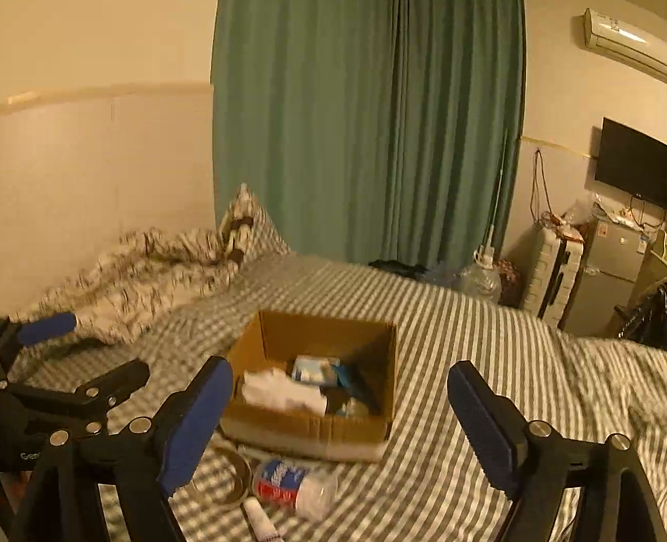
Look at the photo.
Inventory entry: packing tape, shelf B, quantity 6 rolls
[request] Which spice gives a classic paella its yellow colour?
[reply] Saffron
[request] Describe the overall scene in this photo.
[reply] A bed with a checked cover fills the lower part of a room, with an open box of assorted items on it and a few loose items in front. Dark robotic gripper parts with blue pads reach in from the bottom and left. Behind the bed are green curtains, and a suitcase, a small fridge, a wall-mounted screen and an air conditioner are on the right.
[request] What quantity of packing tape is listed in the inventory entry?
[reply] 6 rolls
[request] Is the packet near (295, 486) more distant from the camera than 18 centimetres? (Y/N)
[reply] Y
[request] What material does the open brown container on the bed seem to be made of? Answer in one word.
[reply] Cardboard
